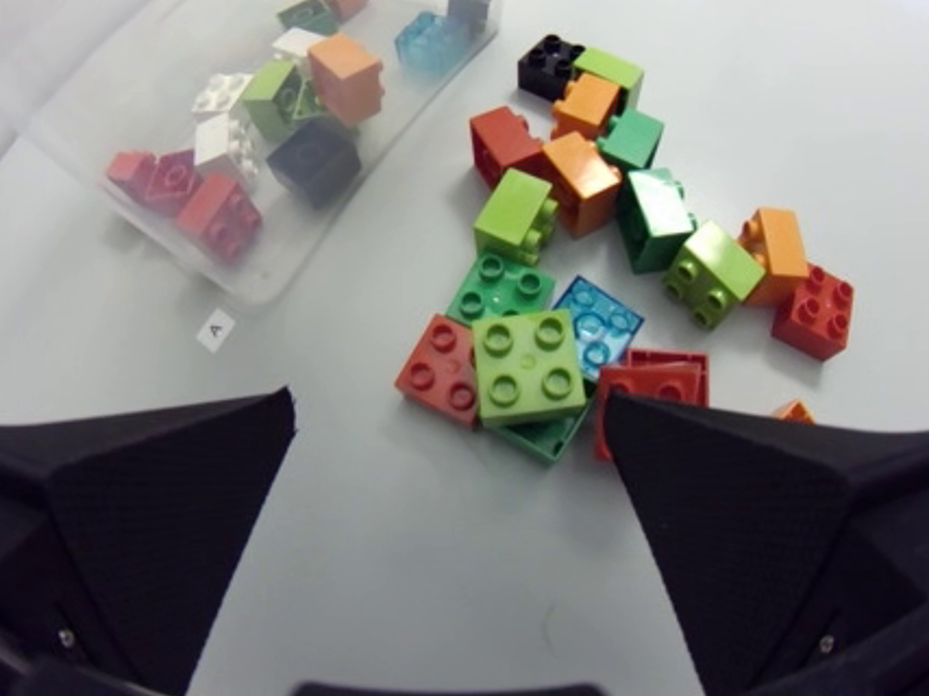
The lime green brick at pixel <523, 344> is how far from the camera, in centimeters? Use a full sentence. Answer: The range from the camera to the lime green brick at pixel <523, 344> is 14.8 cm.
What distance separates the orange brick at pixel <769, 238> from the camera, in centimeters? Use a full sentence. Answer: Seen from the camera, the orange brick at pixel <769, 238> lies at a depth of 16.5 cm.
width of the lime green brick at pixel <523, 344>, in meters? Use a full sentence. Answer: The estimated width of the lime green brick at pixel <523, 344> is 0.030 m.
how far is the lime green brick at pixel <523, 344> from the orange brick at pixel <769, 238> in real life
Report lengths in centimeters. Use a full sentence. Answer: The orange brick at pixel <769, 238> and the lime green brick at pixel <523, 344> sit about 11.2 cm from each other.
